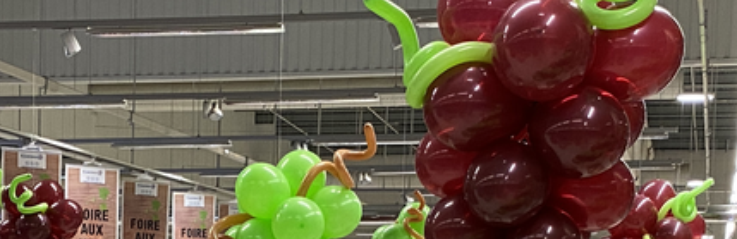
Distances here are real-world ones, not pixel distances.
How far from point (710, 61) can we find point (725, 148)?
12.1 meters

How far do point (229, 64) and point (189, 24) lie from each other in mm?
5510

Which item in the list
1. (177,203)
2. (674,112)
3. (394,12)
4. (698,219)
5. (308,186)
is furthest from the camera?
(674,112)

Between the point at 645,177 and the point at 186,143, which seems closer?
the point at 186,143

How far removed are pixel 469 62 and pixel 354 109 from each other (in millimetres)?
18858

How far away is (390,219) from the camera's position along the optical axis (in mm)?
22369

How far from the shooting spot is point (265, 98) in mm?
15621

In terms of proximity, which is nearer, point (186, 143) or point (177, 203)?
point (177, 203)

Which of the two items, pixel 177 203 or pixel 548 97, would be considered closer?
pixel 548 97

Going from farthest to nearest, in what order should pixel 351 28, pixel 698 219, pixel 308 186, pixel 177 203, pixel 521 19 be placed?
pixel 351 28, pixel 177 203, pixel 698 219, pixel 308 186, pixel 521 19

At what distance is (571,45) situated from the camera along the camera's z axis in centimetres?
372

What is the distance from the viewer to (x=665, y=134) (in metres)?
18.7

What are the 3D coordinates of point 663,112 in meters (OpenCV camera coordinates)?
(4.61, -0.10, 23.13)

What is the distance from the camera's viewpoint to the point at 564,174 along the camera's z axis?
398cm

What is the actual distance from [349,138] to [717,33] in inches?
191

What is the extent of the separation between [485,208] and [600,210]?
40cm

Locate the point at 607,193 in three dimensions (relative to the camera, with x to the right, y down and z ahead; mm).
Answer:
(667, 210, 4113)

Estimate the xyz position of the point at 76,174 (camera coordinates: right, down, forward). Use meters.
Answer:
(-2.47, 0.46, 11.89)

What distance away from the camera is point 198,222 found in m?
13.9

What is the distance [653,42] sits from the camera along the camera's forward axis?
393 centimetres

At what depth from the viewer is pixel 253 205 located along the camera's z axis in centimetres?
688

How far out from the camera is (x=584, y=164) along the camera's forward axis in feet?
12.5

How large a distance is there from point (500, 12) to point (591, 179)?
21.3 inches
